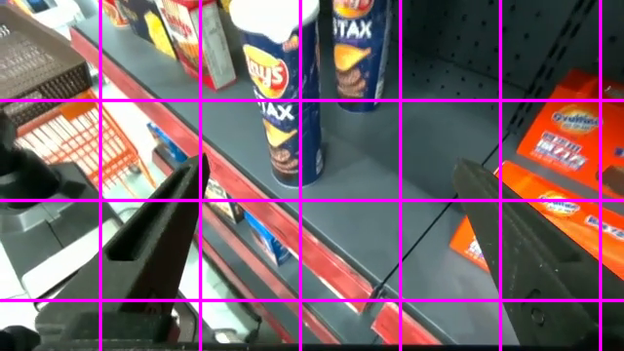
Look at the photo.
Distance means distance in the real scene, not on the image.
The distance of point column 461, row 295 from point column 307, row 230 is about 6 in.
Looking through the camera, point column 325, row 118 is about 18 in away.
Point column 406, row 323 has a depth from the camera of 11 in.
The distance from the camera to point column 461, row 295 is 12 in.
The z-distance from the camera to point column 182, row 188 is 4 in.
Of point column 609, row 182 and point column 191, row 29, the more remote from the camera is point column 191, row 29.
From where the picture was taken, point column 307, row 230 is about 14 in away.
